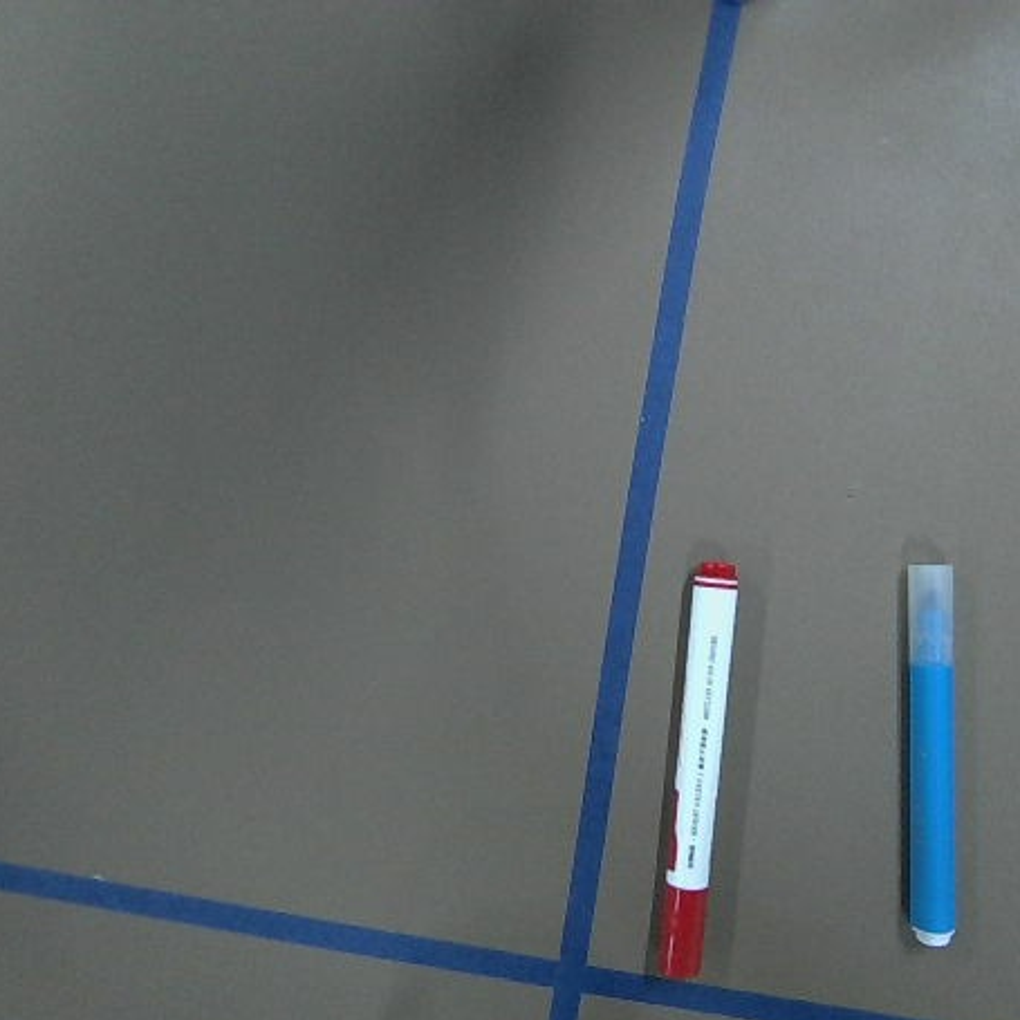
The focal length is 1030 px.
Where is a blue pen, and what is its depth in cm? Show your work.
Location: (929, 581)
Edges: (932, 566), (932, 944)
Apparent size = 944 − 566 = 378 px
True size ≈ 13.2 cm
Distance from the camera = focal length × true size ÷ apparent size = 1030 × 13.2 ÷ 378 = 36.0 cm
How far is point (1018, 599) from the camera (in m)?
0.371
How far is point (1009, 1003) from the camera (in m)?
0.372
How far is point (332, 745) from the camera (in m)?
0.369
